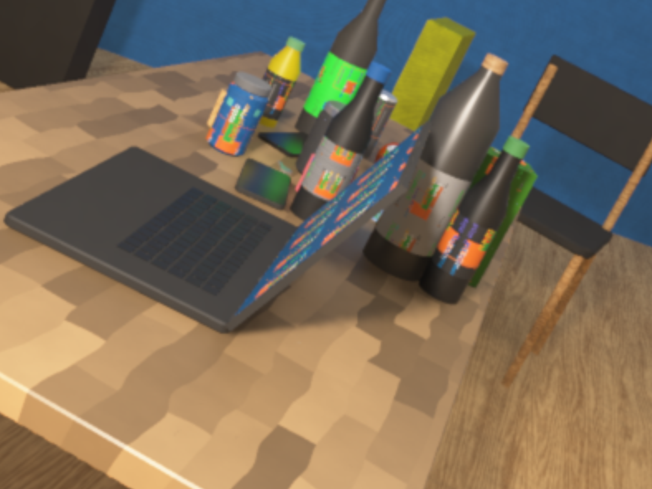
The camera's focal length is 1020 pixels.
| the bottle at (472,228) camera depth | 1.30 meters |
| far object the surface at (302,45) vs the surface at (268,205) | the surface at (302,45) |
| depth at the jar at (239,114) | 1.47 meters |
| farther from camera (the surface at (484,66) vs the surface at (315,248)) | the surface at (484,66) |
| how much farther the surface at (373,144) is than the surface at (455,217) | 0.51 meters |
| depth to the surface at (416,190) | 1.31 meters |
